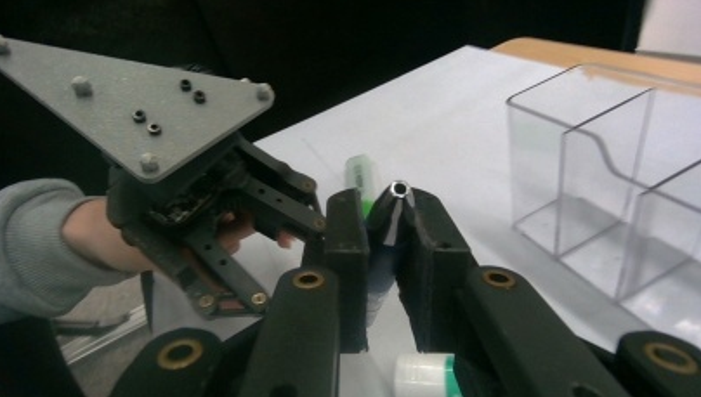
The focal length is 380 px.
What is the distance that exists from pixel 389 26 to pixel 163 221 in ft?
4.24

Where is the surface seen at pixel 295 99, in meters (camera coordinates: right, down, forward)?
(-0.186, -0.337, 1.283)

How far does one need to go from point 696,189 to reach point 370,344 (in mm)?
184

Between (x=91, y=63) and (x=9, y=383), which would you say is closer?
(x=91, y=63)

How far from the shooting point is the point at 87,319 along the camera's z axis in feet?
5.09

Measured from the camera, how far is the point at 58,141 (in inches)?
40.26

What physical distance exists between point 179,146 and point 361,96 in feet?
1.39

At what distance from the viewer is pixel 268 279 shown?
30.4 centimetres

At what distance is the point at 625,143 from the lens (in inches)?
8.32

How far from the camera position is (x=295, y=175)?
0.675 ft

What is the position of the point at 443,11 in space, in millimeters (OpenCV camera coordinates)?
(333, -673, 1352)

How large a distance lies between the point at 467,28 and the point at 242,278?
150.8cm

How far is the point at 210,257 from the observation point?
171mm

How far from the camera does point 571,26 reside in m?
1.27

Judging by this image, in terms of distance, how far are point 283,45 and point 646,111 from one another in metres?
1.14

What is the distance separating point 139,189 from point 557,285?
0.786 ft

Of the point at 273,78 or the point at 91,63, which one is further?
the point at 273,78

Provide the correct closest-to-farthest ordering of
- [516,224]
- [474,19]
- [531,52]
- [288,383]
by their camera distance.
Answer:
[288,383]
[516,224]
[531,52]
[474,19]

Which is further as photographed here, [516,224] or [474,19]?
[474,19]

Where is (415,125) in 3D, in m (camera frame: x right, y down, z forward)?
(0.075, -0.084, 0.434)

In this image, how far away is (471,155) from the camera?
0.36 m

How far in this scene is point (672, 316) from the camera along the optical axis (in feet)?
0.64

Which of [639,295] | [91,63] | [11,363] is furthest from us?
[11,363]
